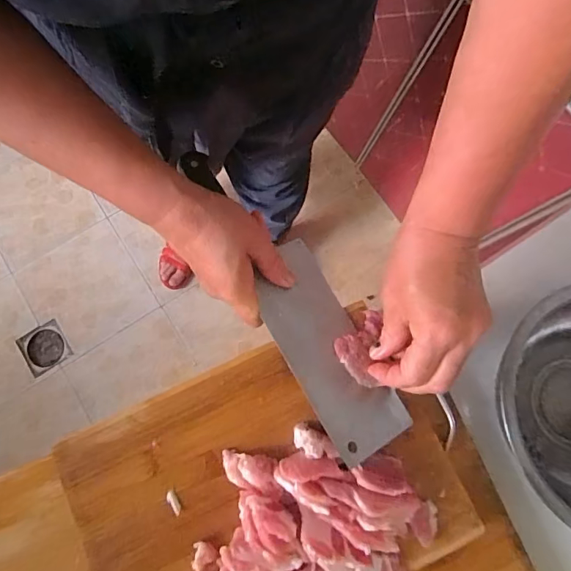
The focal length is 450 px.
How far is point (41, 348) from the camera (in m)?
1.20
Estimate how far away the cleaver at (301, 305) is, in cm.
38.4
